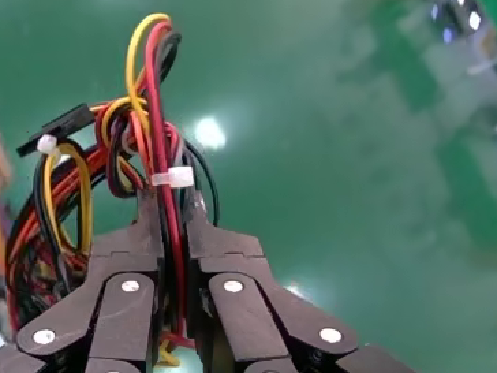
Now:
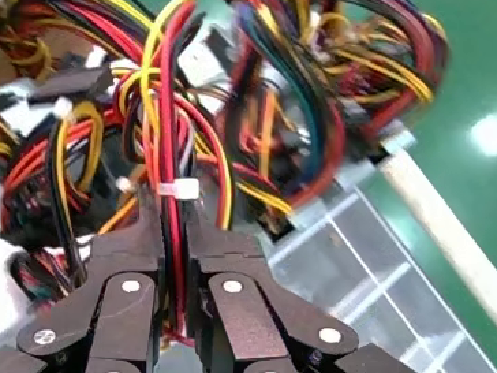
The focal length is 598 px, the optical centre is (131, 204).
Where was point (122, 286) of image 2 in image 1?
on the gripper
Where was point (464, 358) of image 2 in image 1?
out of view
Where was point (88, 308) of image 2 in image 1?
on the gripper
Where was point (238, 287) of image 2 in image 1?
on the gripper
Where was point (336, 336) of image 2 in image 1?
on the gripper
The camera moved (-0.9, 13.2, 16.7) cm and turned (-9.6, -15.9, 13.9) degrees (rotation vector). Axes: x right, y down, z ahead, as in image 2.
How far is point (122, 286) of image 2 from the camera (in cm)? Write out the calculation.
Match in image 1: it moves with the camera, so can't triangulate
Depth by eye ≈ 11.8 cm
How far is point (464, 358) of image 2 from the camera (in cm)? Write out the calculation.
Match in image 1: out of view, so can't triangulate
Depth by eye ≈ 48.8 cm
